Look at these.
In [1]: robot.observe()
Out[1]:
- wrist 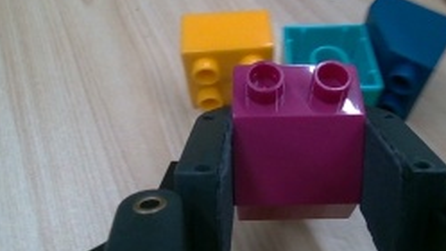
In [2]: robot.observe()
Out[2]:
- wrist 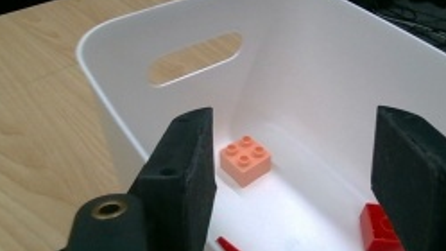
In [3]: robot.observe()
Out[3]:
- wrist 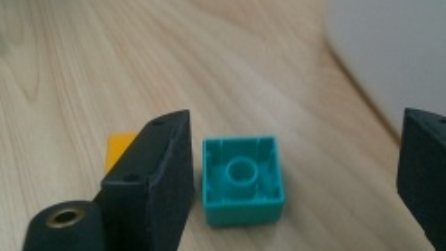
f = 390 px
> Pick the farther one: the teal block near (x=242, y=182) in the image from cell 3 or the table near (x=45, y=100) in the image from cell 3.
table
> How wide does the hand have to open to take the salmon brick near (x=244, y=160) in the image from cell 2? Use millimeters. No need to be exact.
37
